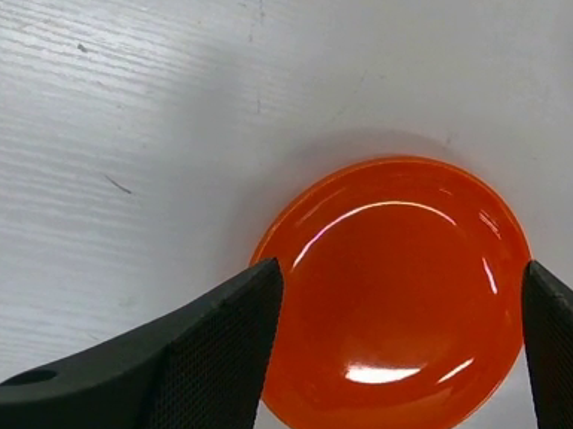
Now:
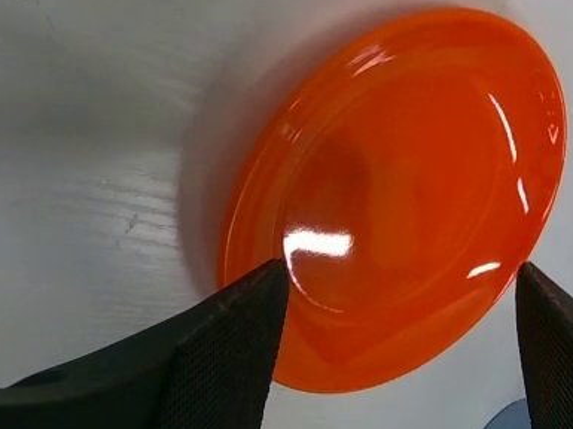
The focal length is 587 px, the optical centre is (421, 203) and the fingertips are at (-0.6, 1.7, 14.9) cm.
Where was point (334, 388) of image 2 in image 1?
out of view
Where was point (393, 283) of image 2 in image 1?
[395, 364]
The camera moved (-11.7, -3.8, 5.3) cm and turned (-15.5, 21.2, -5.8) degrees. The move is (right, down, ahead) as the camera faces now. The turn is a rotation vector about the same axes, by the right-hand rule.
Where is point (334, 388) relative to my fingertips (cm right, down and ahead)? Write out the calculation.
In image 1: out of view, so can't triangulate
Estimated depth ≈ 22.3 cm
Right of the camera = (x − centre x) × depth / focal length = (334 − 421) × 22.3 / 587 = -3.3 cm
Down from the camera = (y − centre y) × depth / focal length = (388 − 203) × 22.3 / 587 = 7.0 cm
Offset = (right, down, depth) − fingertips = (-3.3, 7.0, 22.3) − (-0.6, 1.7, 14.9) = (-2.7, 5.3, 7.4) cm
Would closing now pinch that exact spot? no
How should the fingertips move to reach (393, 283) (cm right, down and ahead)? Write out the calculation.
In image 1: (395, 364)
Lens distortion: small
With the camera's turn undone = (395, 364) rotated by (15.5, -21.2, 5.8) degrees = (158, 192)
Disparity in x = 158 − 393 = -235 px
Pixels from centre = 158 − 421 = -263 px
Depth = (focal length × move right − pixels from centre × move ahead) / disparity = (587 × (-11.7) − (-263) × 5.3) / (-235) = (-6867.9 − (-1393.9)) / (-235) = -5474 / (-235) = 23.3 cm
Right of the camera = (x − centre x) × depth / focal length = (393 − 421) × 23.3 / 587 = -1.1 cm
Down from the camera = (y − centre y) × depth / focal length = (283 − 203) × 23.3 / 587 = 3.2 cm
Offset = (right, down, depth) − fingertips = (-1.1, 3.2, 23.3) − (-0.6, 1.7, 14.9) = (-0.5, 1.5, 8.4) cm
Would closing now pinch that exact spot? no
